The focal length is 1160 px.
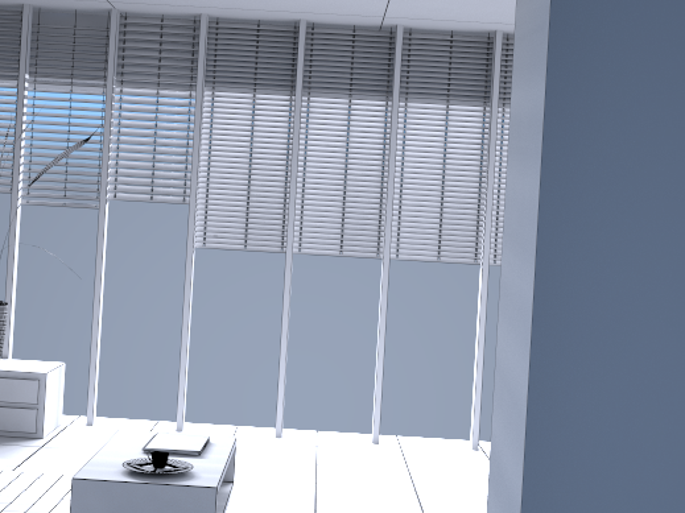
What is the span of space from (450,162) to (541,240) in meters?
6.34

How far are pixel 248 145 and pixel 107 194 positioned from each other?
3.60 feet

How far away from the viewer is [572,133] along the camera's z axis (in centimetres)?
228

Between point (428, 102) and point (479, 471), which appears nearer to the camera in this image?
point (479, 471)

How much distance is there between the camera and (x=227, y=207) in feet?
28.1

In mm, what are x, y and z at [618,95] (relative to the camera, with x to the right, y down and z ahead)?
(537, -315, 2280)

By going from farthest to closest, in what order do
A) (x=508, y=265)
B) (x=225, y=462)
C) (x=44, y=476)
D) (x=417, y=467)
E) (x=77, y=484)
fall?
(x=417, y=467), (x=44, y=476), (x=225, y=462), (x=77, y=484), (x=508, y=265)

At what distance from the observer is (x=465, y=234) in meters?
8.61

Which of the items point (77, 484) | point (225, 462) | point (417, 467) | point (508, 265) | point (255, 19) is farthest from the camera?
point (255, 19)

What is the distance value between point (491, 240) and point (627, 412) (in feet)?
20.8

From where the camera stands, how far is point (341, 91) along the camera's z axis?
28.1 ft

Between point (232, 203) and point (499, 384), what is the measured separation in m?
6.47

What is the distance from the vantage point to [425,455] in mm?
8208

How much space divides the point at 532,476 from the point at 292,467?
17.6ft

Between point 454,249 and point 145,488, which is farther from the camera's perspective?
point 454,249

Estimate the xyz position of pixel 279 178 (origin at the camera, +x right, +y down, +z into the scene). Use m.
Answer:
(-0.47, -0.58, 8.58)

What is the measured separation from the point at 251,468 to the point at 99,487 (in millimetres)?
2305

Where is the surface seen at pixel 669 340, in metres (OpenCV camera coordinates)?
(0.64, 0.16, 2.30)

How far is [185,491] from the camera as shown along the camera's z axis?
17.0 feet

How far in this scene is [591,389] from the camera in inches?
90.5

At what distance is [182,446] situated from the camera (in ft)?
19.4

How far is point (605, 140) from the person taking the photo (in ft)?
7.49

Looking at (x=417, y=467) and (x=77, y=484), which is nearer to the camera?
(x=77, y=484)
